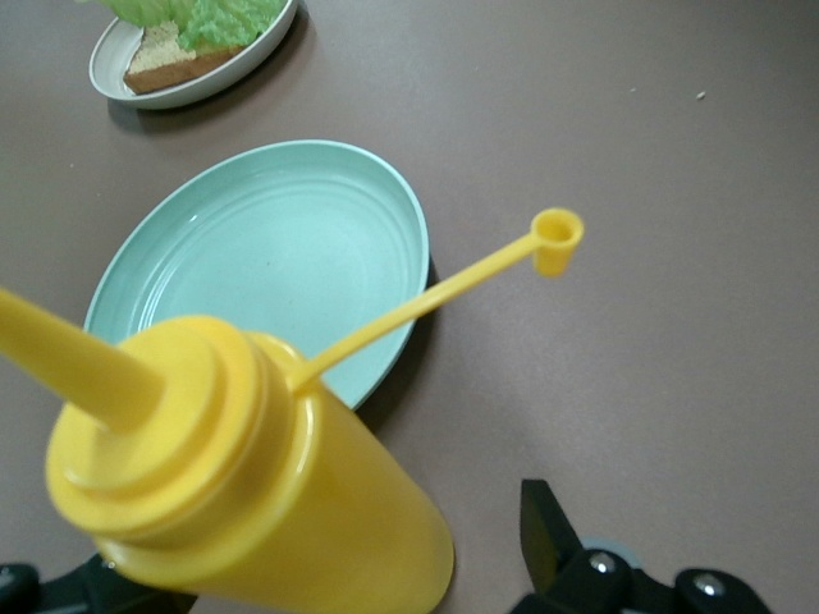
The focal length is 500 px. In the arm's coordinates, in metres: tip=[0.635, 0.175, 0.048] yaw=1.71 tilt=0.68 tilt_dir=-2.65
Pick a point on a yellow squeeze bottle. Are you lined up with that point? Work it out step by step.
Yellow squeeze bottle: at (218, 473)
Going straight down, the gripper lands at: (380, 489)
Error right in the image ≈ 0.008 m (measured in the arm's xy plane; from this camera angle, the point appears left of the landing spot)
Error up in the image ≈ -0.013 m (measured in the arm's xy plane; from this camera angle, the point appears above the landing spot)
Image right, in the arm's axes = (cos(yaw), sin(yaw)) = (cos(1.71), sin(1.71)) = (-0.139, 0.990)
Image up, in the arm's axes = (-sin(yaw), cos(yaw)) = (-0.990, -0.139)
Move = error right × image right + error up × image up = 0.008 × (-0.139, 0.990) + (-0.013) × (-0.990, -0.139) = (0.012, 0.010) m
Target = tip + move = (0.635, 0.175) + (0.012, 0.010) = (0.647, 0.185) m
Distance to move = √(0.012² + 0.010²) = 0.016 m
Lined up (within 0.02 m)? 0.016 < 0.02, so yes
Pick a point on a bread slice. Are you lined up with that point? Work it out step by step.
Bread slice: at (160, 63)
Going straight down, the gripper lands at: (380, 489)
Error right in the image ≈ -0.207 m
Error up in the image ≈ 0.350 m
Image right, in the arm's axes = (cos(yaw), sin(yaw)) = (cos(1.71), sin(1.71)) = (-0.139, 0.990)
Image up, in the arm's axes = (-sin(yaw), cos(yaw)) = (-0.990, -0.139)
Move = error right × image right + error up × image up = -0.207 × (-0.139, 0.990) + 0.350 × (-0.990, -0.139) = (-0.318, -0.254) m
Target = tip + move = (0.635, 0.175) + (-0.318, -0.254) = (0.317, -0.079) m
Distance to move = √((-0.318)² + (-0.254)²) = 0.407 m
Lined up (within 0.02 m)? 0.407 ≥ 0.02, so no
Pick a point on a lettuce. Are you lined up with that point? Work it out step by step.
Lettuce: at (209, 22)
Going straight down, the gripper lands at: (380, 489)
Error right in the image ≈ -0.152 m
Error up in the image ≈ 0.357 m
Image right, in the arm's axes = (cos(yaw), sin(yaw)) = (cos(1.71), sin(1.71)) = (-0.139, 0.990)
Image up, in the arm's axes = (-sin(yaw), cos(yaw)) = (-0.990, -0.139)
Move = error right × image right + error up × image up = -0.152 × (-0.139, 0.990) + 0.357 × (-0.990, -0.139) = (-0.332, -0.200) m
Target = tip + move = (0.635, 0.175) + (-0.332, -0.200) = (0.303, -0.025) m
Distance to move = √((-0.332)² + (-0.200)²) = 0.388 m
Lined up (within 0.02 m)? 0.388 ≥ 0.02, so no
